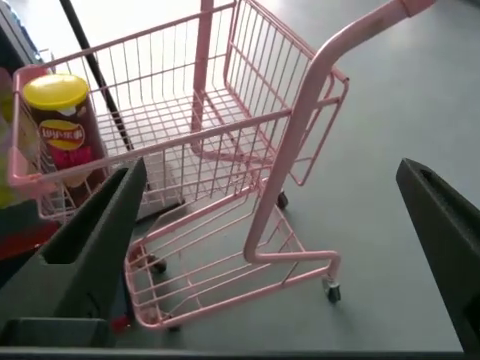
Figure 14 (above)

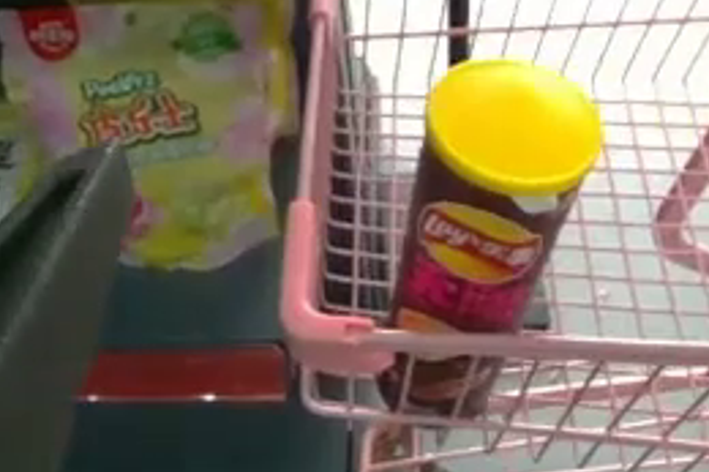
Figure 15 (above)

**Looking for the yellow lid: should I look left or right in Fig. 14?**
Left

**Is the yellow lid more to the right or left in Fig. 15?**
Right

